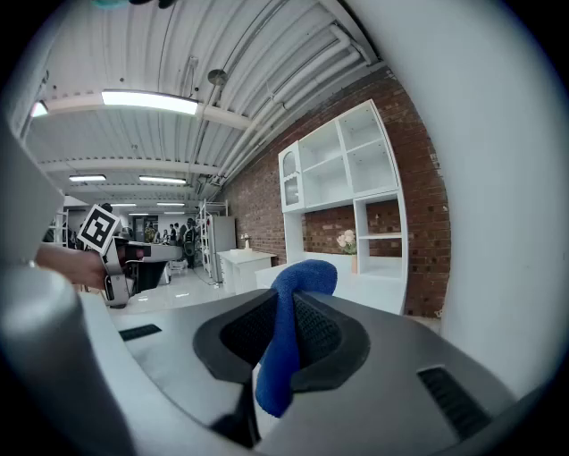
Depth of the blue fabric cloth from the viewer? Report lengths in meters. Not visible? Then just say "none".
0.1 m
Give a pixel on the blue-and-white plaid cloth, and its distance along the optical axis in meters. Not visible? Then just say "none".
none
How far are pixel column 171, row 138 and pixel column 241, row 139 from each other? Report lengths in meters.
1.5 m
